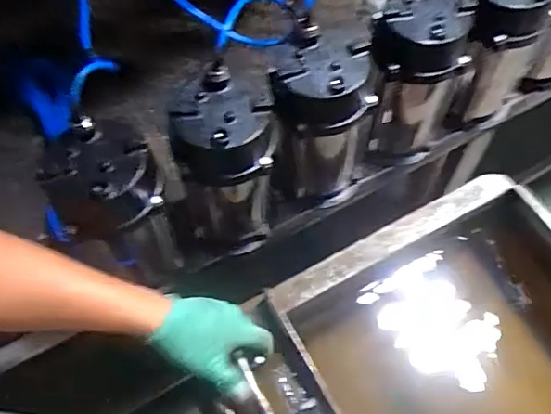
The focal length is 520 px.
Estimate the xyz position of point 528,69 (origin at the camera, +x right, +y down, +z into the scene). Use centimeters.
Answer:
(40.7, -22.2, 84.1)

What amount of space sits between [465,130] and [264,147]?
17.16 inches

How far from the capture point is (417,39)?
631mm

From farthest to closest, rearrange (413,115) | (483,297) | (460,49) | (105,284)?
1. (483,297)
2. (413,115)
3. (460,49)
4. (105,284)

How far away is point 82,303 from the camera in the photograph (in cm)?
52.7

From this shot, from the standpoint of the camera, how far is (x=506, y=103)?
0.878 m

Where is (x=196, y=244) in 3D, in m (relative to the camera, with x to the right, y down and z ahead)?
(-0.122, 0.058, 0.804)

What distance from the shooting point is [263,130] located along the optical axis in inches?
22.21

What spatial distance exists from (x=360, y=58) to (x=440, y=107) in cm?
27.2

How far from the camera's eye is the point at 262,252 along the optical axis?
1185 millimetres

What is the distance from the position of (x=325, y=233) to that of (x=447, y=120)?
0.415m

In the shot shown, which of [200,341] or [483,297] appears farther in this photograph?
[483,297]

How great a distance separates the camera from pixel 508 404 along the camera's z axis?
2.861ft

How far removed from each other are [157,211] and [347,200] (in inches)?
13.64

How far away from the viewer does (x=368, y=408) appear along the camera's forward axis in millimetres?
869

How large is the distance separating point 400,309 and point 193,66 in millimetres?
542

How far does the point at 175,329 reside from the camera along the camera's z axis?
1.829 ft

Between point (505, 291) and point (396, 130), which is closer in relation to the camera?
point (396, 130)

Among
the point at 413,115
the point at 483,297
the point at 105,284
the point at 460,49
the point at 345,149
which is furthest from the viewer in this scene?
the point at 483,297

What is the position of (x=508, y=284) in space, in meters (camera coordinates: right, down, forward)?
(0.460, 0.153, 1.031)

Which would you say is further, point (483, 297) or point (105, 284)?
point (483, 297)

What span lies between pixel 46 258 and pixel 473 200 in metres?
0.605

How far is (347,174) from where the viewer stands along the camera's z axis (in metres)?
0.779
